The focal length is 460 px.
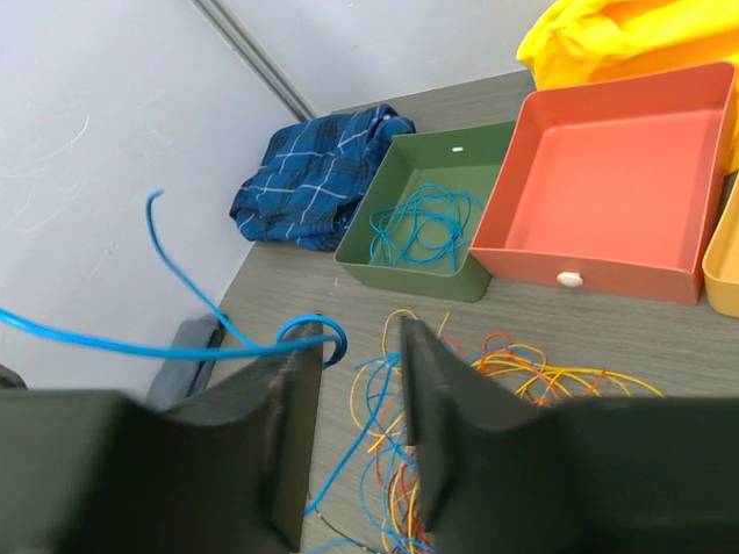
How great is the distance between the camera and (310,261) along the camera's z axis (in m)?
0.680

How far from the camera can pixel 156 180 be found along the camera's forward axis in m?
0.739

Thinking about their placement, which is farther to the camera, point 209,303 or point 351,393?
point 209,303

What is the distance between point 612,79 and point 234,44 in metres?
0.636

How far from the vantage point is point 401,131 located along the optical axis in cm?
62.2

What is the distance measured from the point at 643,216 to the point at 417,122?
0.397 metres

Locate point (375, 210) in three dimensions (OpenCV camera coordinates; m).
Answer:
(0.009, -0.087, 0.602)

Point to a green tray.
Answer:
(387, 261)

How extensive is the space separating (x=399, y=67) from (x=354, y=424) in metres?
0.556

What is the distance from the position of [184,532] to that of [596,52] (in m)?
0.506

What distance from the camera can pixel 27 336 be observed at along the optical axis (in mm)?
635

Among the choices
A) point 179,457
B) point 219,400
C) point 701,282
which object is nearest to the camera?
point 179,457

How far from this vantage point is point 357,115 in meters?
0.738

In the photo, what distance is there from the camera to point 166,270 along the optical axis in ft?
2.517

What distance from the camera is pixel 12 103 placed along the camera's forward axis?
0.596 m

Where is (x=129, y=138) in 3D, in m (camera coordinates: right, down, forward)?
(-0.372, -0.215, 0.702)

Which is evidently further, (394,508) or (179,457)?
(394,508)

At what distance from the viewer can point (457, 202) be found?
571mm

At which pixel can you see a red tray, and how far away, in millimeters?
(614, 185), 444 millimeters
